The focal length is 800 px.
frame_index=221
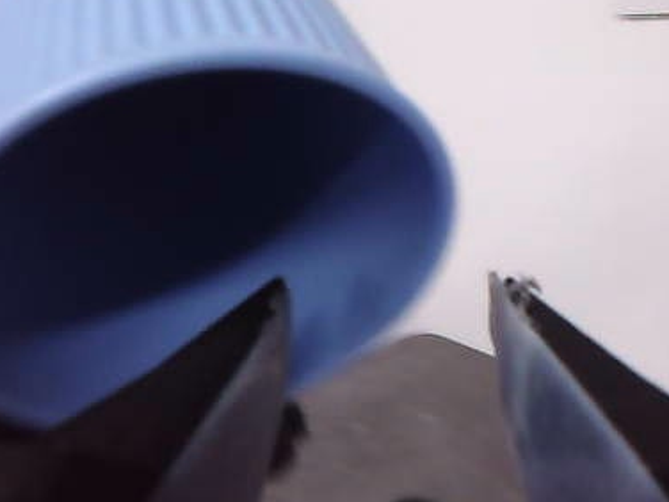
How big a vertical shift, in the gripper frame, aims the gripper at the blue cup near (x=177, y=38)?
up by 4.8 cm
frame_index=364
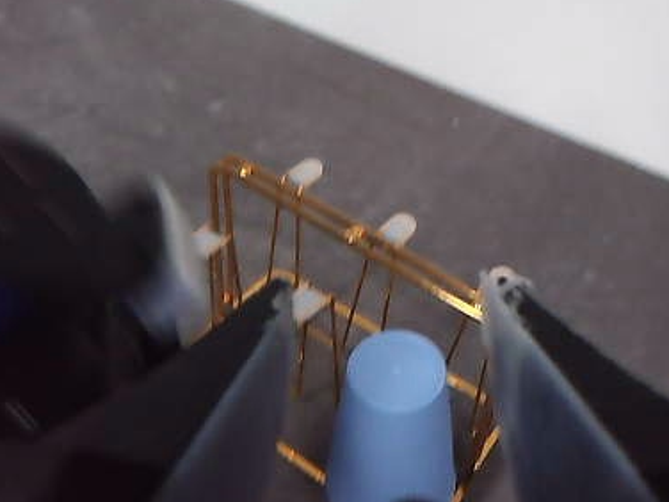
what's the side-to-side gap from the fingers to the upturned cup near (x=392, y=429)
left by 0.6 cm
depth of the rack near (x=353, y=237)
approximately 48.7 cm
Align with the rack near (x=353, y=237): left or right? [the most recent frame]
left
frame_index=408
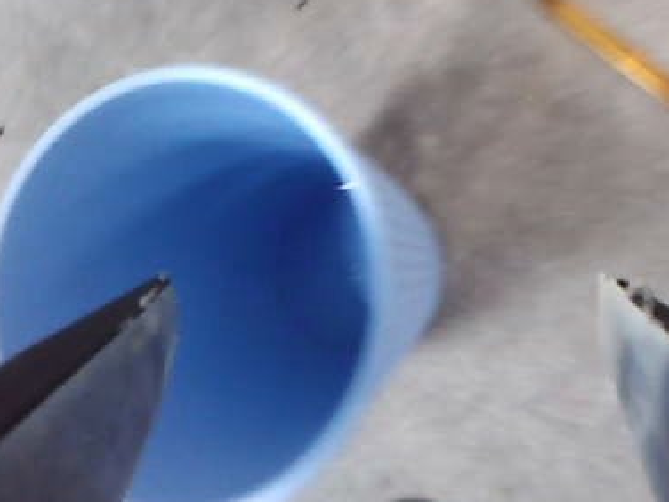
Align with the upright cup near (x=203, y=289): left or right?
left
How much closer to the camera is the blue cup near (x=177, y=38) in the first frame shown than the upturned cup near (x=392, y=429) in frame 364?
33.2 cm
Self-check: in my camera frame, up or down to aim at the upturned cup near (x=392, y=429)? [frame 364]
down
